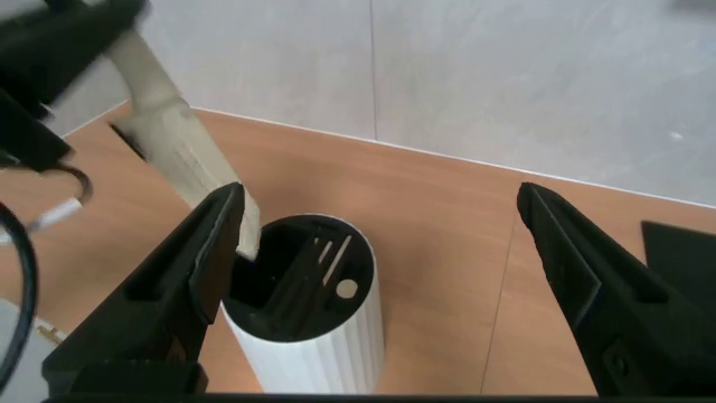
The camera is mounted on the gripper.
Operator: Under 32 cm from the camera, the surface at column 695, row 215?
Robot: no
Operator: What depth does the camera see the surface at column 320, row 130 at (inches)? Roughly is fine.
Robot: 35
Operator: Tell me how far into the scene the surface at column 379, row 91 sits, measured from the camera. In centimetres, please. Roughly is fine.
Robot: 74
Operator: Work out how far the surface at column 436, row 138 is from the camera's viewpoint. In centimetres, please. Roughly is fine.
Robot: 75
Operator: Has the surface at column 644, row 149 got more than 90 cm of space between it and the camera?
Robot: no
